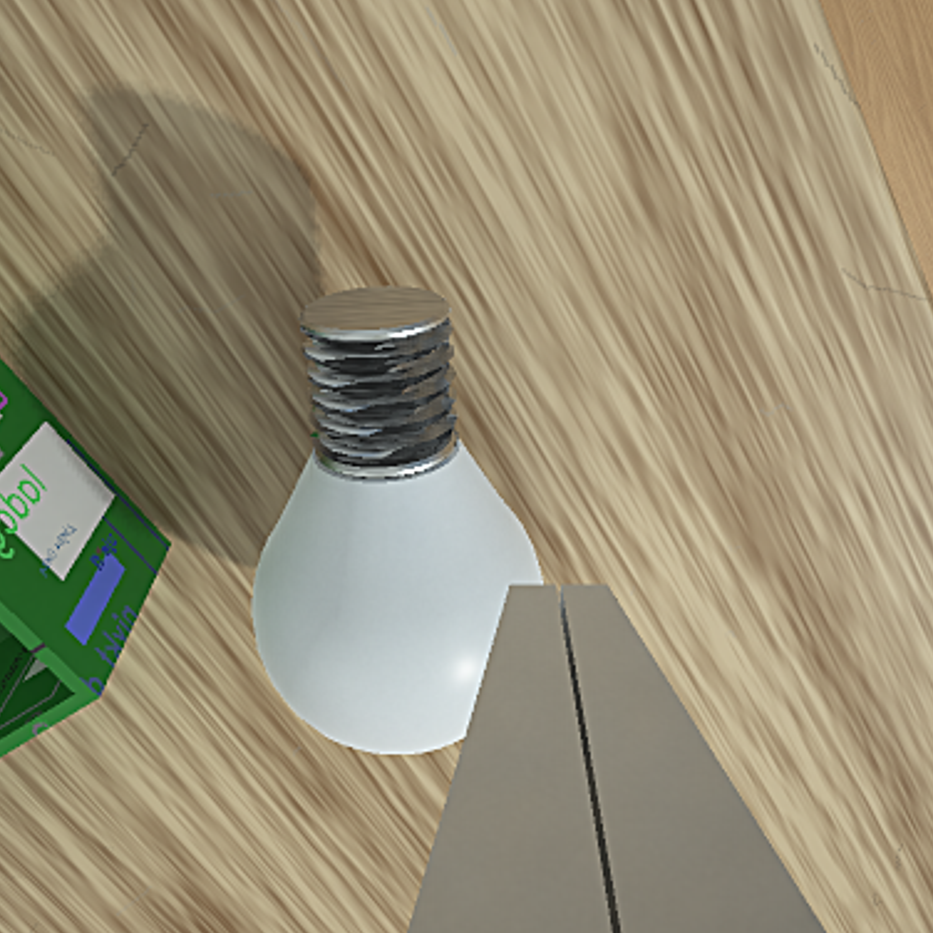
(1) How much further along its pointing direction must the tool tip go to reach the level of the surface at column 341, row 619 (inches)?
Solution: Approx. 1 inch.
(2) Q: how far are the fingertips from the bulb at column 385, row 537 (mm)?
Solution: Approx. 44 millimeters.
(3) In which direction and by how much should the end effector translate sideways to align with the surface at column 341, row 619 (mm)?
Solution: Left by 32 millimeters.
